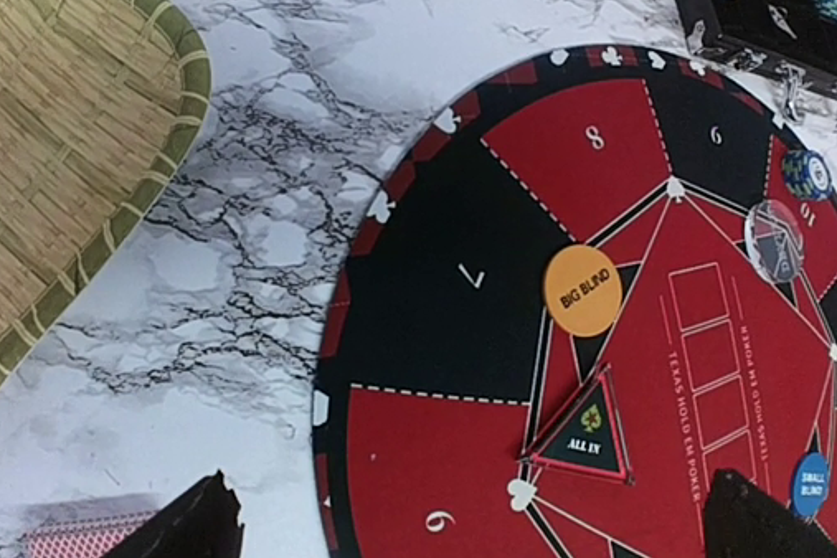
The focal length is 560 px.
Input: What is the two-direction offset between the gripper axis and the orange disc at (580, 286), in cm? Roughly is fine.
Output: 6 centimetres right; 6 centimetres down.
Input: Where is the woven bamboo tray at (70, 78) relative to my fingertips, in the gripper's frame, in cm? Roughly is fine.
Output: 18 centimetres left; 6 centimetres up; 15 centimetres forward.
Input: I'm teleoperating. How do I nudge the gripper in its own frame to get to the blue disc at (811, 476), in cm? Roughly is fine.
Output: 25 centimetres right; 22 centimetres down; 16 centimetres forward.
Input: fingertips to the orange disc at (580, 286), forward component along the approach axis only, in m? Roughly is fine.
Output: 0.19 metres.
